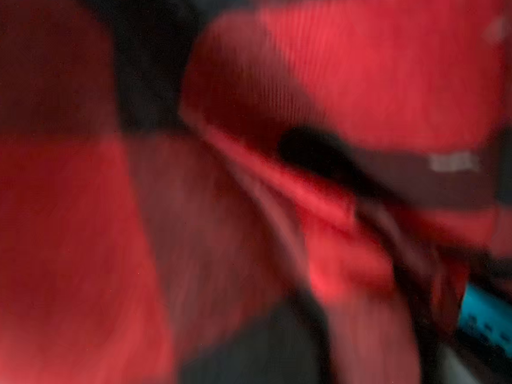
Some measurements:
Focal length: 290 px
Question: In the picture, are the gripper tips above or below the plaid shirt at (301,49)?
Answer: below

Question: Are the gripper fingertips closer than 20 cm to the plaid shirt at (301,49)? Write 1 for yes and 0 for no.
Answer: 1

